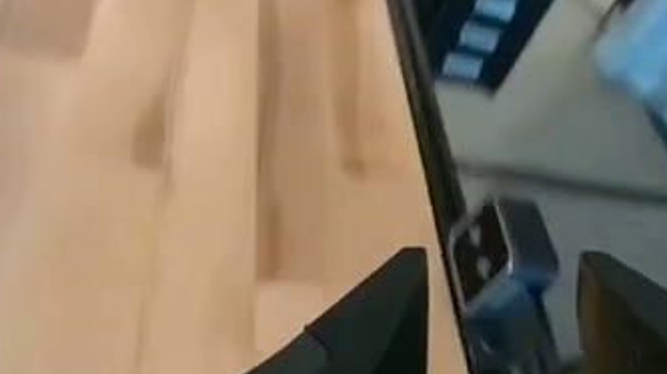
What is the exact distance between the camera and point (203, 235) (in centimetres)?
30.4

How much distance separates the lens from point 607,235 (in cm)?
171.2

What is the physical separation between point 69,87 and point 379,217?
16.3 cm

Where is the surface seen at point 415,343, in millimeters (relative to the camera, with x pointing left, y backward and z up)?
(-11, -84, -20)

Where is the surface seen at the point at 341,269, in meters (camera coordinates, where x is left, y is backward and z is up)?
(-0.005, -0.310, -0.039)

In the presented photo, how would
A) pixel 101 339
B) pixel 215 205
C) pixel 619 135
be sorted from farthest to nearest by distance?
pixel 619 135, pixel 215 205, pixel 101 339

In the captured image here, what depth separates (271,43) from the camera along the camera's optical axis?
1.346ft

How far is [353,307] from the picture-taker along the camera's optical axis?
8.2 cm

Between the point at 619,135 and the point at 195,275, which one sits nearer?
the point at 195,275

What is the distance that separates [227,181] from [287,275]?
59 mm

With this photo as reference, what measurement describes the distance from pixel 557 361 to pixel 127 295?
0.611 feet

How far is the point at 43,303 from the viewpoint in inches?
10.40

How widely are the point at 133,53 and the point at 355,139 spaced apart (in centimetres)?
12.6

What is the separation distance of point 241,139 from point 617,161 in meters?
1.864

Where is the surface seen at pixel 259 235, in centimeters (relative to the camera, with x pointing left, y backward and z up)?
(3.2, -31.2, -2.2)

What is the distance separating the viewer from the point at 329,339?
0.240 feet

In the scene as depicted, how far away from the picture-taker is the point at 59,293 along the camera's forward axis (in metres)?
0.268

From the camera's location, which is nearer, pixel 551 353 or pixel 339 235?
pixel 551 353

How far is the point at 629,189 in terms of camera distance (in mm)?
1868

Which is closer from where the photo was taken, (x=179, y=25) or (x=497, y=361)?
(x=497, y=361)

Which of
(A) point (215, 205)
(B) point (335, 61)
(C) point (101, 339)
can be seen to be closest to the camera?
(C) point (101, 339)

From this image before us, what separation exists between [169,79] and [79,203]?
9.4 centimetres

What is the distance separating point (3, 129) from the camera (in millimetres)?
312
